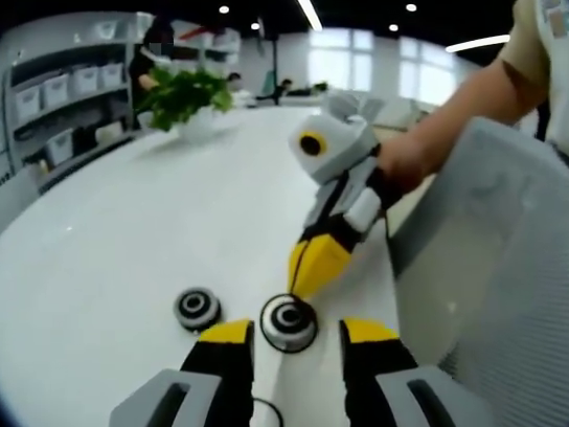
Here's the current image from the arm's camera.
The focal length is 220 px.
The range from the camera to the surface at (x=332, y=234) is 6.1 in.
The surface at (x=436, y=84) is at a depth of 138.5 in.
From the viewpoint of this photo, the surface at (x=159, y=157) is 24.8 in away.
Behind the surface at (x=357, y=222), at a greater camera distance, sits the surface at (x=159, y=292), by 1.6 in.
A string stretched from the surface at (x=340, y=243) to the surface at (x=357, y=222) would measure 0.8 in.
